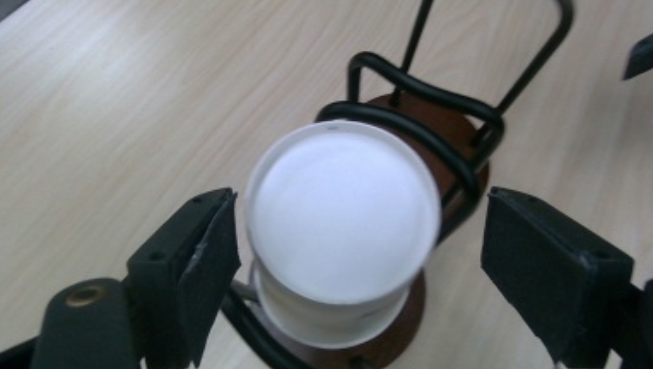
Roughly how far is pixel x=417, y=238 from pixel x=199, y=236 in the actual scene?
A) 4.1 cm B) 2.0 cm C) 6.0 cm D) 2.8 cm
C
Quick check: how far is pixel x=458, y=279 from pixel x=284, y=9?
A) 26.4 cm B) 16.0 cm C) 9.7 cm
A
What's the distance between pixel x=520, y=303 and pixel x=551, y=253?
1.8 cm.
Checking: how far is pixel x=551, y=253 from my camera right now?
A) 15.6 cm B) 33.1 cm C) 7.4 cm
C
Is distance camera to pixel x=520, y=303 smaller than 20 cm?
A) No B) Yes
B
